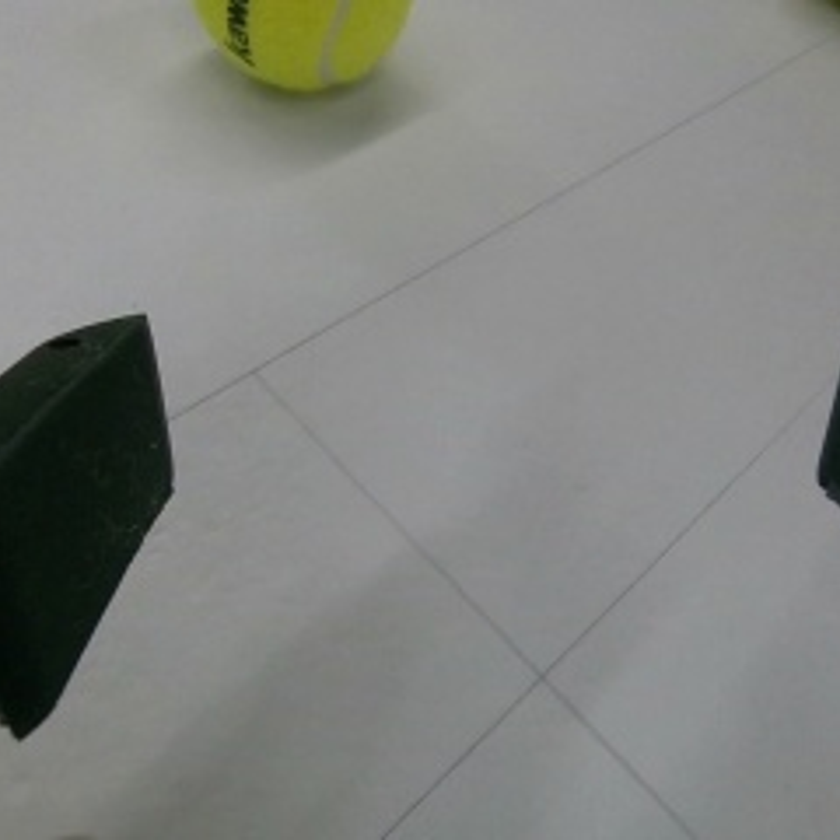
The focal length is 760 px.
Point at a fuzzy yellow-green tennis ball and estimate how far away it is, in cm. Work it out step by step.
Position in the image: (306, 43)
Edge pixels: (218, 45), (390, 45)
Apparent span = 390 - 218 = 172 px
Actual span ≈ 4.9 cm
Depth = focal length · actual span / apparent span = 760 · 4.9 / 172 = 21.7 cm
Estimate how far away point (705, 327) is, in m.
0.202
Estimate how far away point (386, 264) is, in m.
0.199
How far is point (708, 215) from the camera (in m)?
0.229
